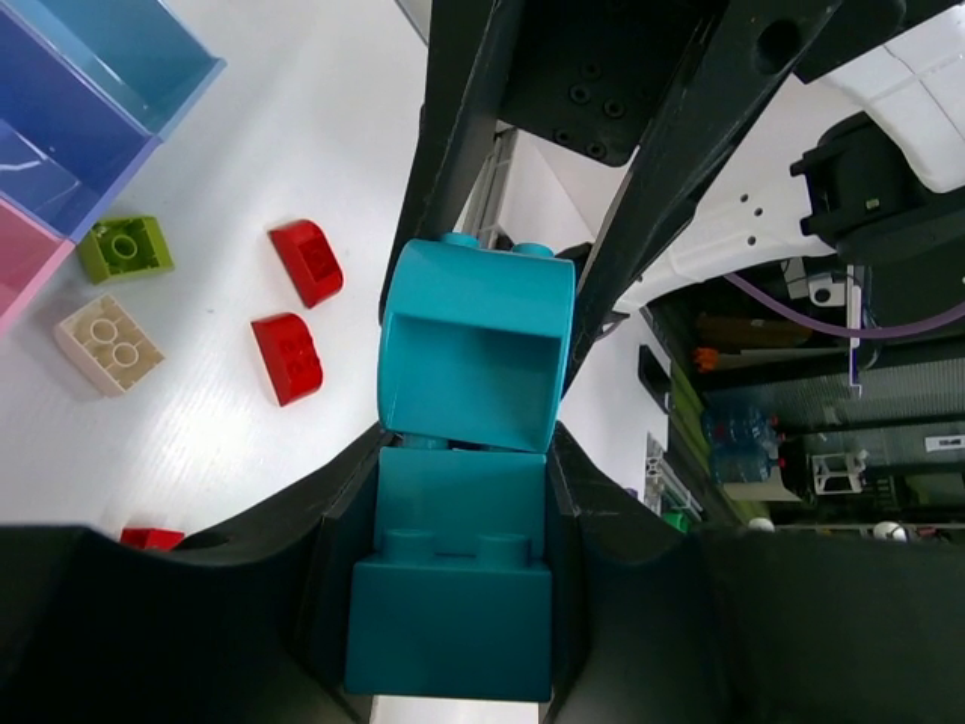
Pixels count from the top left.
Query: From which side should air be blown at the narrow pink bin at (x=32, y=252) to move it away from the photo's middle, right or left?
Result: right
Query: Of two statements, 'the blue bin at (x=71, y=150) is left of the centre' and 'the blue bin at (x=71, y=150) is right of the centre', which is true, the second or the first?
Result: the first
